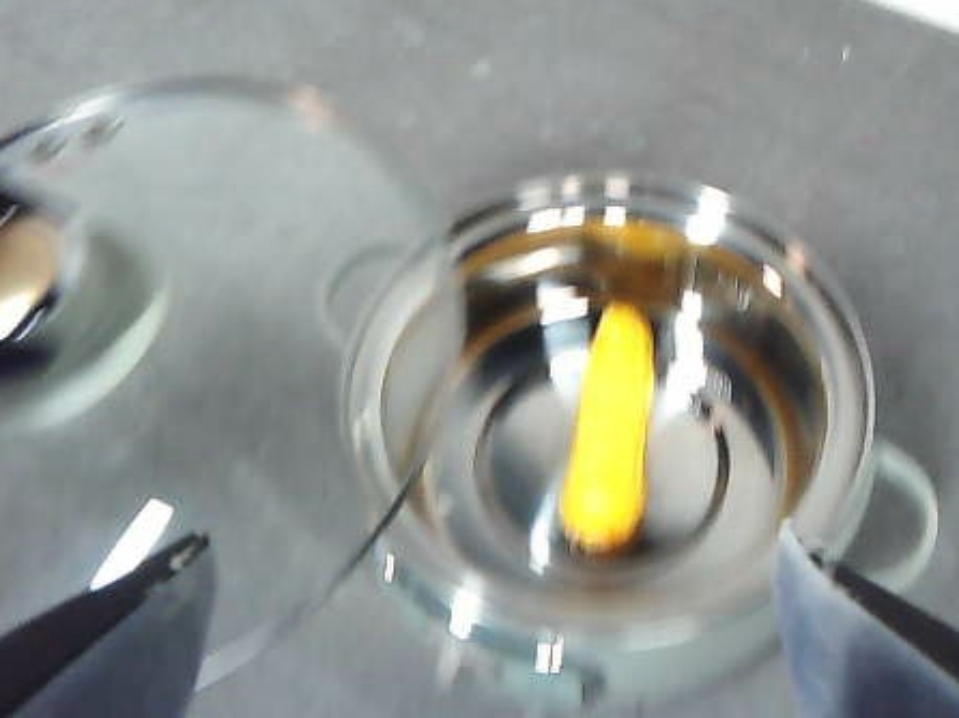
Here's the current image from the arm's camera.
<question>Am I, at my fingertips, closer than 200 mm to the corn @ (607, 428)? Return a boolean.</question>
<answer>False</answer>
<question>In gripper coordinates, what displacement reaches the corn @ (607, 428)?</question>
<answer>48 mm right / 125 mm down / 315 mm forward</answer>
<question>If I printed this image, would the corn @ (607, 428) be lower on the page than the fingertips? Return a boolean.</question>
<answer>False</answer>
